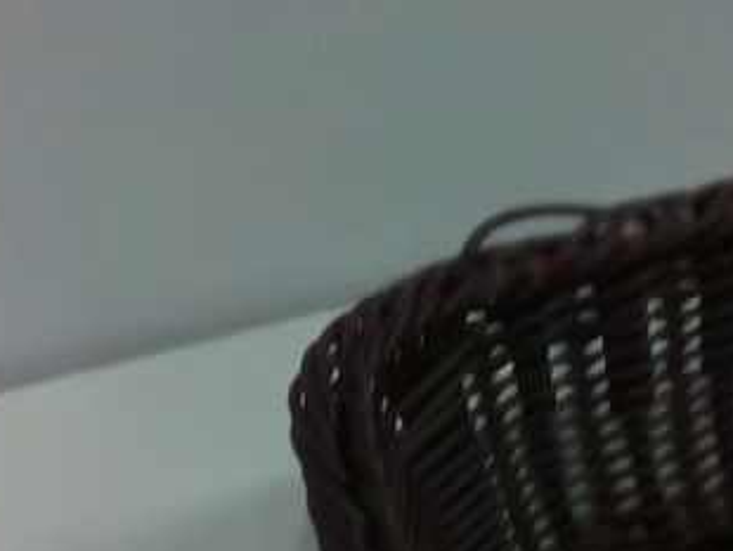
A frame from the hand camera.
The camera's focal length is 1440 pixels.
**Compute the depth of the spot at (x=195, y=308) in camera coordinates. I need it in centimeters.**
That's 53.1 centimeters.

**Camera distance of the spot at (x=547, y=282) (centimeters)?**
Looks like 36.9 centimeters.

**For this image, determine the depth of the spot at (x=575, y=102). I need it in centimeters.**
The depth is 51.6 centimeters.

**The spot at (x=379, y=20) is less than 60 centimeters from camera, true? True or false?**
True.

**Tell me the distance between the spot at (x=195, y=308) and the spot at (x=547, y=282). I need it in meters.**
Around 0.196 meters, point to point.

